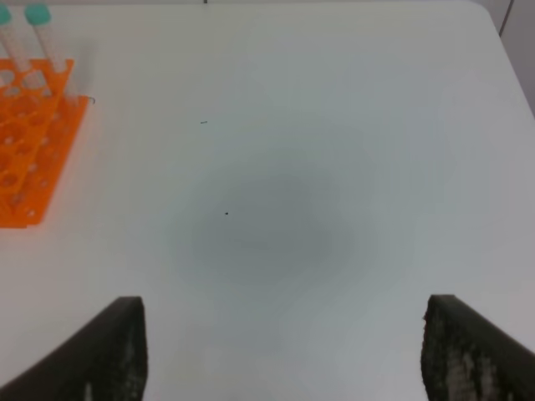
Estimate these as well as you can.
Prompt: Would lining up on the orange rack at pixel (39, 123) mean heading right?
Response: No

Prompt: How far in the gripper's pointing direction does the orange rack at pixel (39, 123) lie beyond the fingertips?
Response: 0.369 meters

